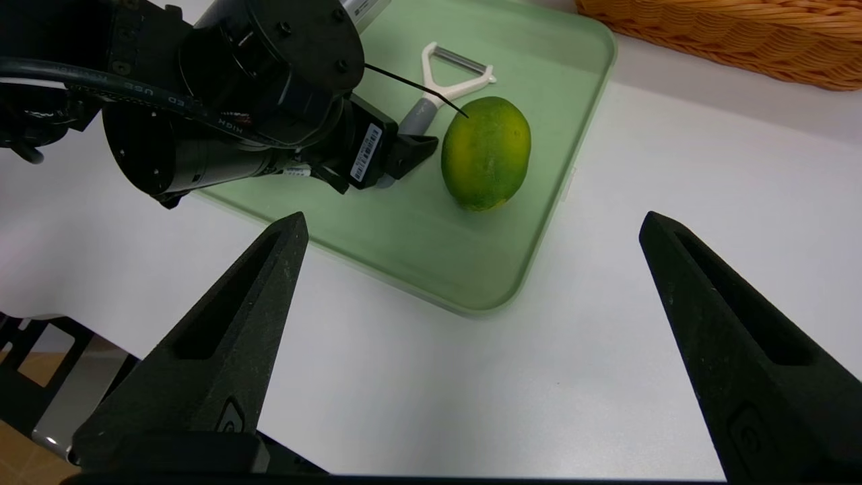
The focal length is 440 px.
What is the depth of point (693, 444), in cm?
28.1
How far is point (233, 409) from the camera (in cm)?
7.6
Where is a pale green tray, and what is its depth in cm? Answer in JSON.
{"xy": [453, 254], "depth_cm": 33.9}
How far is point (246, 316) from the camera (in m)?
0.083
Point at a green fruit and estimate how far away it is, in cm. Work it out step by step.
Pixel: (486, 142)
Opposite edges: (486, 98), (486, 209)
Size in the image = 209 - 98 = 111 px
Actual size: about 7.8 cm
Distance from the camera = focal length * actual size / size in the image = 440 * 7.8 / 111 = 30.9 cm
